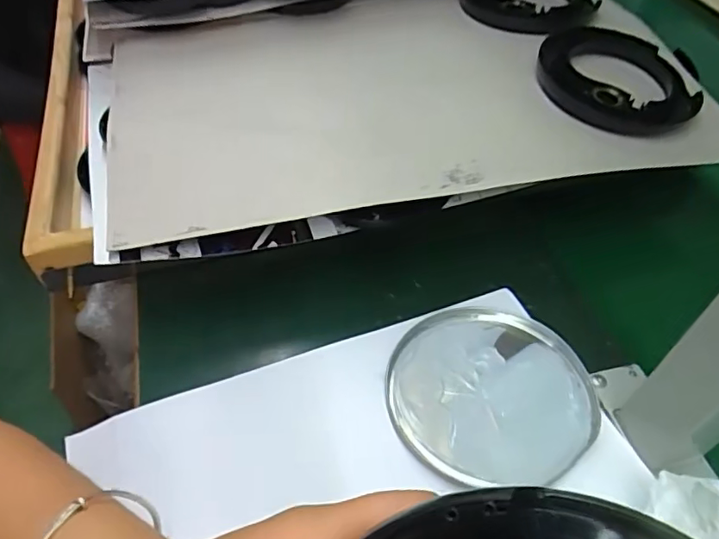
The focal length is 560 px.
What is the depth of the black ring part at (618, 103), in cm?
45.2
